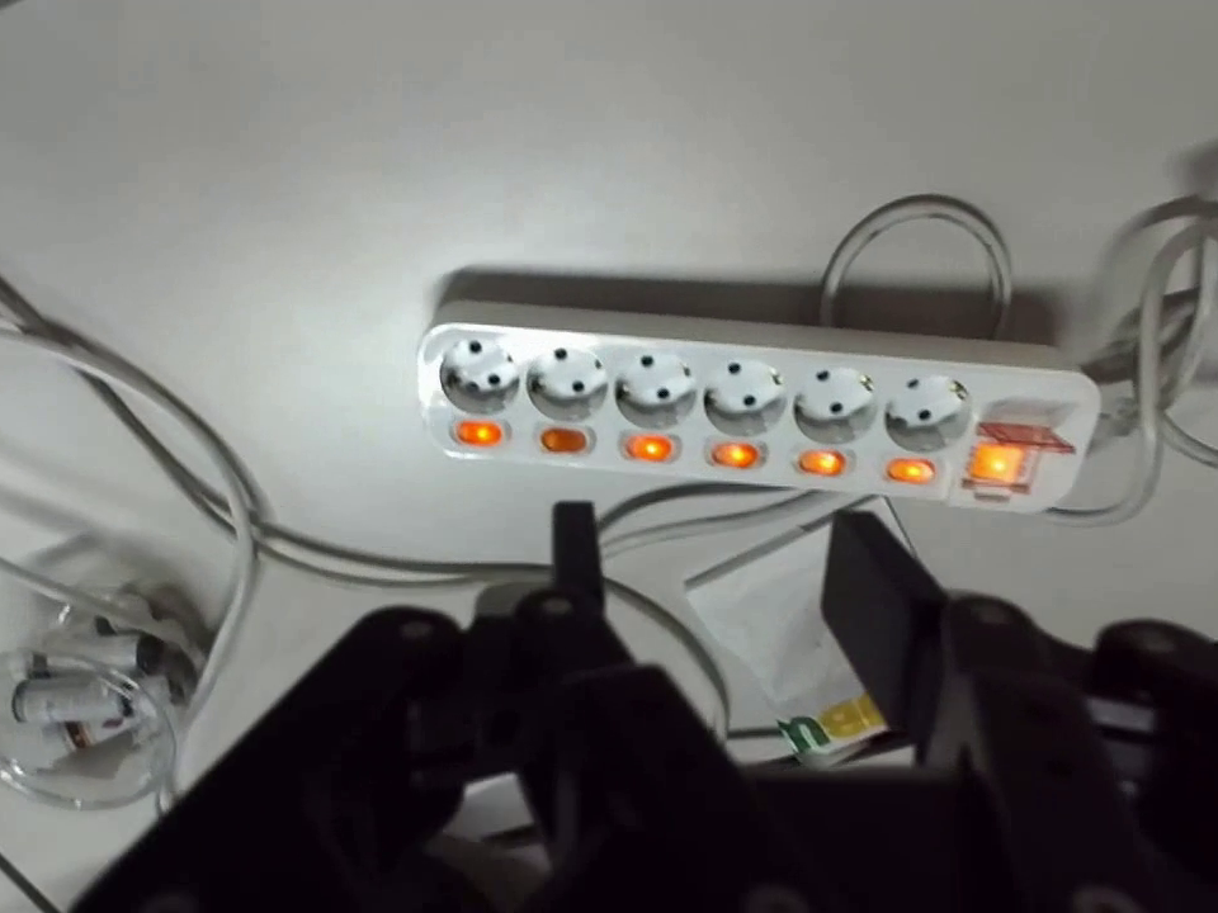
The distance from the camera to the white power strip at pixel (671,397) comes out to 456 millimeters.
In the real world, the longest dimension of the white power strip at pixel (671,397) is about 311 millimeters.
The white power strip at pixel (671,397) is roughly 77 millimeters across.
